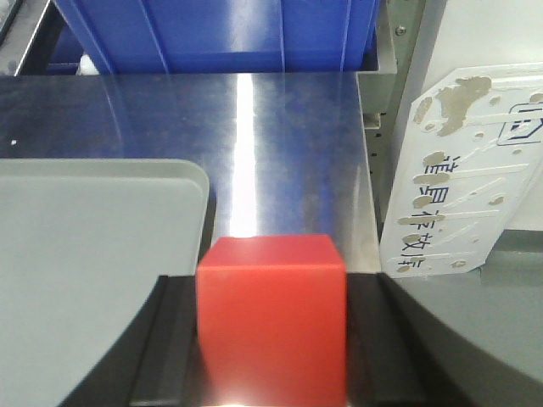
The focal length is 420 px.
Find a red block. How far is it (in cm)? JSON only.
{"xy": [271, 318], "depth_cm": 9.3}
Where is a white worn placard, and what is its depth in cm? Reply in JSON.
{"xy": [462, 170], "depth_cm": 84.4}
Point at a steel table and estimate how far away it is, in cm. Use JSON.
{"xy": [255, 127], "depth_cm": 42.0}
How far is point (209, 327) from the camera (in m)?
0.092
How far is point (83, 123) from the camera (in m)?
0.438
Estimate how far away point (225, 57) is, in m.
0.477
